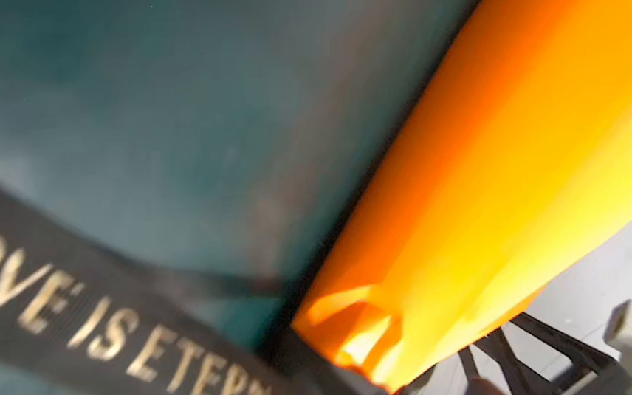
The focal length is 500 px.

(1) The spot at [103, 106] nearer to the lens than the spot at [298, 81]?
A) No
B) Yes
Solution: B
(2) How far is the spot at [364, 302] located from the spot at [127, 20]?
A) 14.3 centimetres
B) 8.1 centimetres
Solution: A
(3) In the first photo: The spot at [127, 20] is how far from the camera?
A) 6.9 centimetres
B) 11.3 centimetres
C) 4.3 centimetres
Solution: A
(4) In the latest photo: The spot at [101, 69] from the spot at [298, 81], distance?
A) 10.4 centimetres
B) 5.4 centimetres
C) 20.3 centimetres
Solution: B
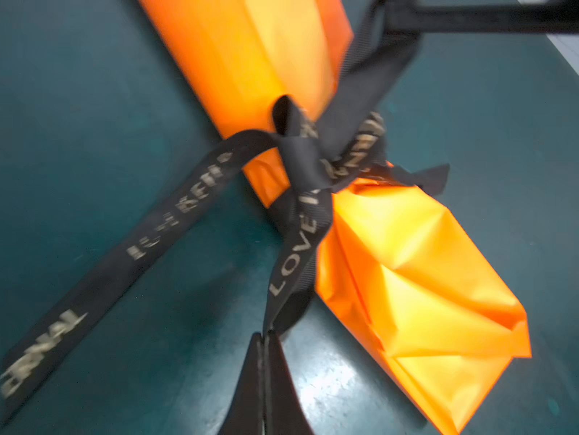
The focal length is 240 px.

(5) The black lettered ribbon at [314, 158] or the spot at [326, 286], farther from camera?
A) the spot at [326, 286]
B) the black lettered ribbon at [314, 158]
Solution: A
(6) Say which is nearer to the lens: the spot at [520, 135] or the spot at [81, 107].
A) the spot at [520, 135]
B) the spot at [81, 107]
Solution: B
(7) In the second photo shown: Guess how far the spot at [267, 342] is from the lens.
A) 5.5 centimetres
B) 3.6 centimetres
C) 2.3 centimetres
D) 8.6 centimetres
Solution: D
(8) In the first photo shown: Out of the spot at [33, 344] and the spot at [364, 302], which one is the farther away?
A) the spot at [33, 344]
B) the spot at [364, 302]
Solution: B
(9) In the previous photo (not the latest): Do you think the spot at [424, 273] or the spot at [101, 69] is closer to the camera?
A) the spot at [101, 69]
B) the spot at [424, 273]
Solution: A
